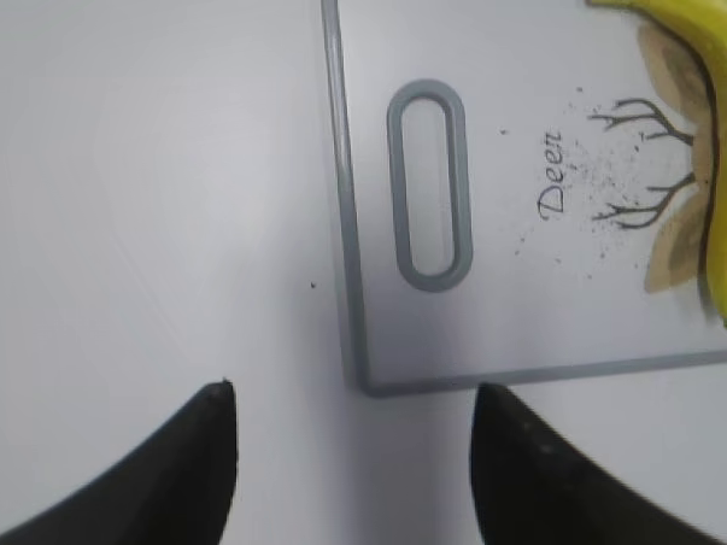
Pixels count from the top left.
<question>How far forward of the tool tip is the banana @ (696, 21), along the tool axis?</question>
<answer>8 inches.</answer>
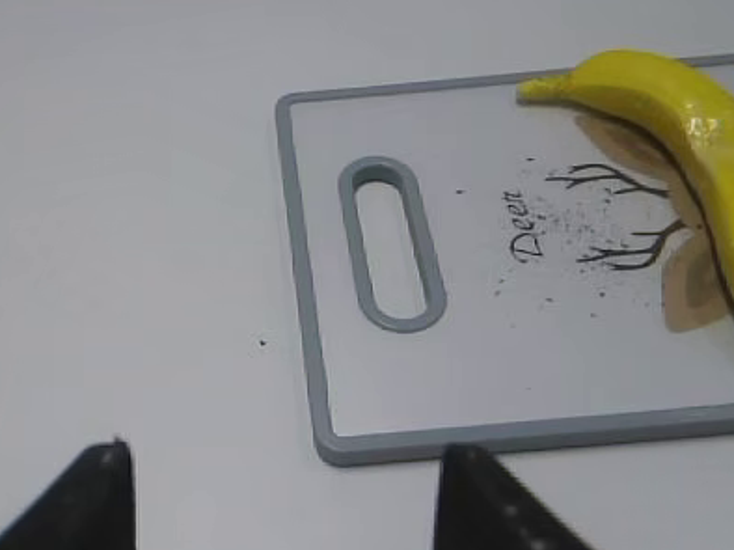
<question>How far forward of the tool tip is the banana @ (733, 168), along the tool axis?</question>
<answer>12 inches.</answer>
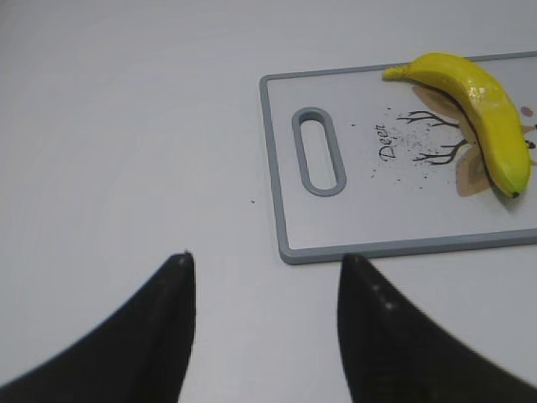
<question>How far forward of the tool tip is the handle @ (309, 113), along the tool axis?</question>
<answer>14 inches.</answer>
